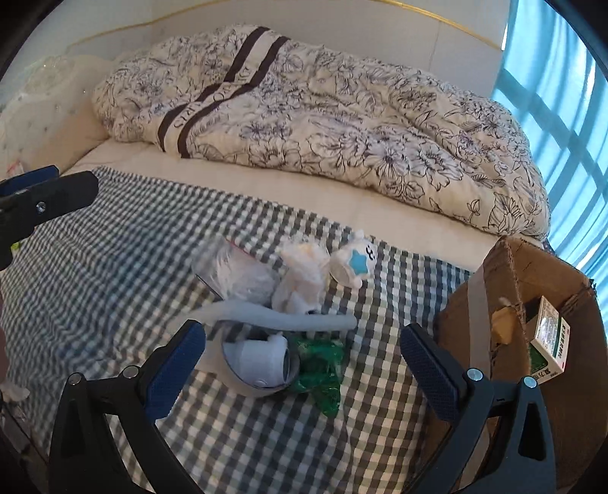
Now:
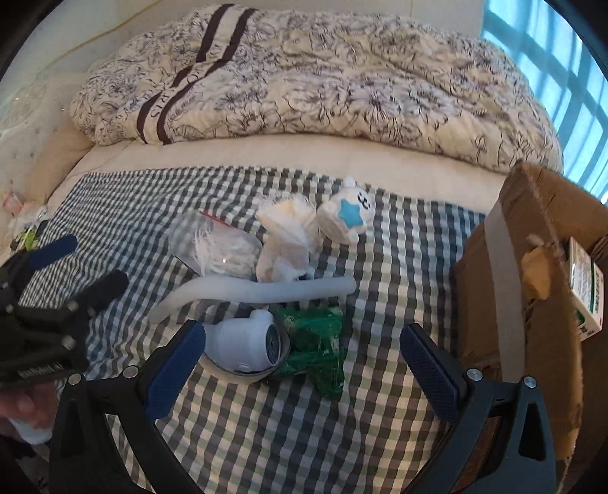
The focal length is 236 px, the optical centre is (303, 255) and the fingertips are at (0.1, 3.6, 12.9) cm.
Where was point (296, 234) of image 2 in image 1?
[314, 275]
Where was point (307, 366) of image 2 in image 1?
[316, 385]
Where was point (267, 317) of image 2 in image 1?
[284, 342]
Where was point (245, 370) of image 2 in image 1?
[260, 385]
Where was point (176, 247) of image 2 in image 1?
[194, 265]
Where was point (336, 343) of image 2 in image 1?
[339, 369]
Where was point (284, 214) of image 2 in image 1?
[304, 256]
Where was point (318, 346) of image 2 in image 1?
[326, 370]
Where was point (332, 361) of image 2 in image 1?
[335, 383]
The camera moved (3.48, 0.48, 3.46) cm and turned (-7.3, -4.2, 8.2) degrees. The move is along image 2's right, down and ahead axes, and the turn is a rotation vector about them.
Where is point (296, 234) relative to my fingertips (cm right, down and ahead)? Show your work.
Same point in image 1: (314, 275)
Lens distortion: small
Without the rotation = (314, 275) rotated by (7.3, 4.2, -8.2) degrees = (332, 242)
Shift in x = 332 - 296 = 36 px
Pixels from centre = 332 - 303 = 29 px
Depth = (focal length × move right - pixels from centre × move ahead) / shift = (236 × 3.48 - 29 × 3.46) / 36 = (821.28 - 100.34) / 36 = 720.94 / 36 = 20.0 cm
Right of the camera = (x - centre x) × depth / focal length = (296 - 303) × 20.0 / 236 = -0.6 cm
Down from the camera = (y - centre y) × depth / focal length = (234 - 255) × 20.0 / 236 = -1.8 cm
Offset = (right, down, depth) - fingertips = (-0.6, -1.8, 20.0) - (0.1, 3.6, 12.9) = (-0.7, -5.4, 7.1) cm
Would closing now pinch that exact spot? no
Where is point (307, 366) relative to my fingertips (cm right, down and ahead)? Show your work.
Same point in image 1: (316, 385)
Lens distortion: significant, but it mostly cancels in the depth
Without the rotation = (316, 385) rotated by (7.3, 4.2, -8.2) degrees = (348, 345)
Shift in x = 348 - 307 = 41 px
Pixels from centre = 348 - 303 = 45 px
Depth = (focal length × move right - pixels from centre × move ahead) / shift = (236 × 3.48 - 45 × 3.46) / 41 = (821.28 - 155.7) / 41 = 665.58 / 41 = 16.2 cm
Right of the camera ≈ 0.3 cm
Down from the camera ≈ 8.3 cm
Offset = (right, down, depth) - fingertips = (0.3, 8.3, 16.2) - (0.1, 3.6, 12.9) = (0.2, 4.7, 3.3) cm
Would closing now pinch that exact spot? no
